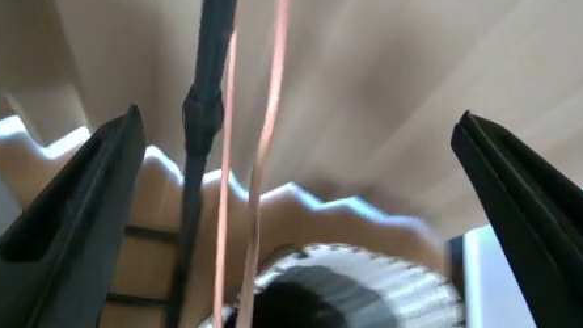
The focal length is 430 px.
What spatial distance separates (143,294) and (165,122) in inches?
15.14

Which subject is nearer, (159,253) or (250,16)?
(250,16)

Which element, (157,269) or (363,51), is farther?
(157,269)

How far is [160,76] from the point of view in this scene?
2.471 ft

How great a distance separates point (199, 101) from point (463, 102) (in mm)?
582

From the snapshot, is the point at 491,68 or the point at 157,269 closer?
the point at 491,68

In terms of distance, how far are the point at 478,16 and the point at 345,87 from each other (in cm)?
24.6

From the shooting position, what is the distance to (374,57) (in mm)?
677

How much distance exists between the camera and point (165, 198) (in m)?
1.019

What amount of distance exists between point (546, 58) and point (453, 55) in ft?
0.429

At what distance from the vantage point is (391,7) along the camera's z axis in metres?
0.572

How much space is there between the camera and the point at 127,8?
58.1 centimetres

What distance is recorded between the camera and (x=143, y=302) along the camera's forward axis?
3.059 ft

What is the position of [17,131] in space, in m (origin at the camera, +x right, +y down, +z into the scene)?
(-0.649, -0.076, 0.965)

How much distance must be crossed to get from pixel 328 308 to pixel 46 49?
75.9 cm

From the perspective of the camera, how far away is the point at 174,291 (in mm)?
937

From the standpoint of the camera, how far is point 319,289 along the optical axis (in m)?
0.918

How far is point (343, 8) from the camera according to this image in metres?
0.577

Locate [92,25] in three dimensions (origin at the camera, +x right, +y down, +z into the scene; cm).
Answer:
(-29.2, -20.2, 59.6)

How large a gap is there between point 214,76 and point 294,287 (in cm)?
77.3

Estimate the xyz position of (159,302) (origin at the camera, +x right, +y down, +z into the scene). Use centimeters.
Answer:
(-29.6, 30.8, 94.3)
